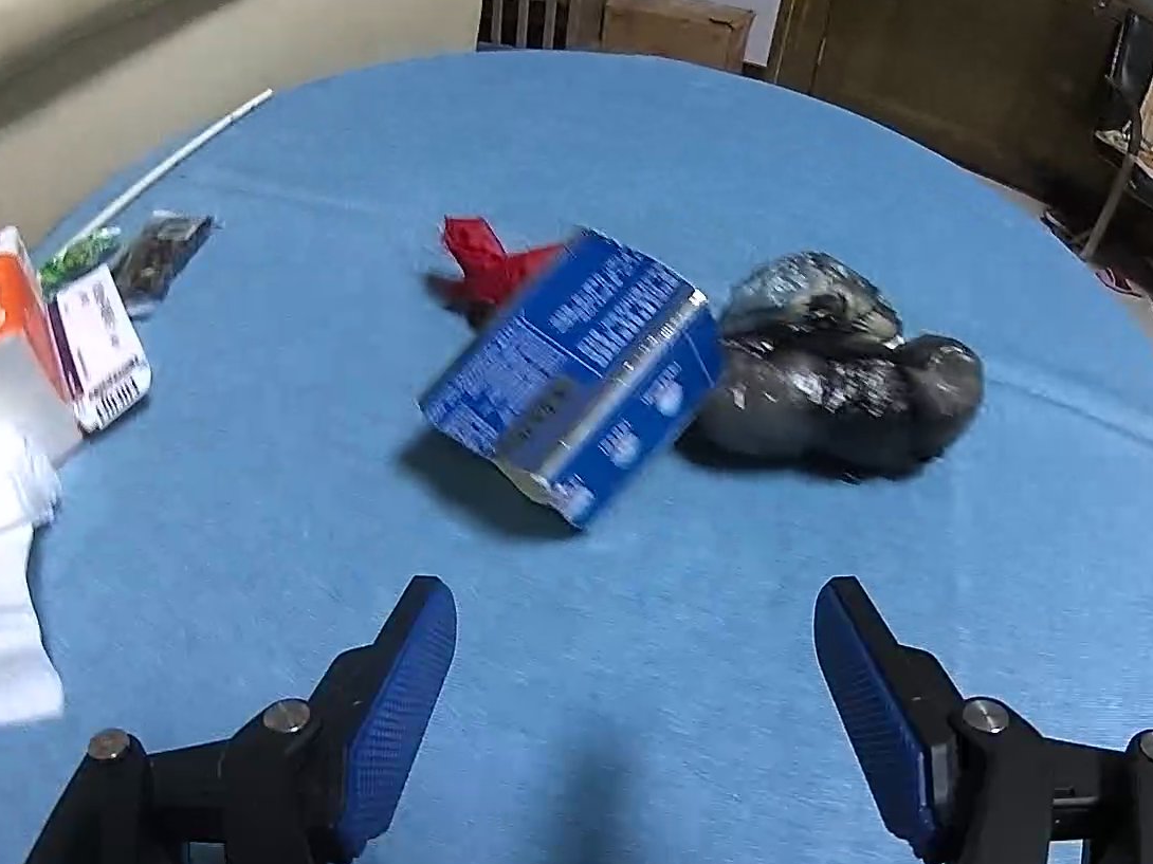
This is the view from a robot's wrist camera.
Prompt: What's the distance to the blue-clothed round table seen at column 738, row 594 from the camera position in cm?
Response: 22.1cm

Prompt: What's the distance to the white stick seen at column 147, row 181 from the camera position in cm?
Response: 37.7cm

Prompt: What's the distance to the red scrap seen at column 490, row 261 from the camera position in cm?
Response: 28.7cm

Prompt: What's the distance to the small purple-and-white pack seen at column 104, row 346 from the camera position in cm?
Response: 23.9cm

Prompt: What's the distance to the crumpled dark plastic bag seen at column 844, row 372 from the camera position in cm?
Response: 23.9cm

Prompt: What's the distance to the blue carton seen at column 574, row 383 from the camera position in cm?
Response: 21.0cm

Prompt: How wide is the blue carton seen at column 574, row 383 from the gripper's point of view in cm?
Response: 9.0cm

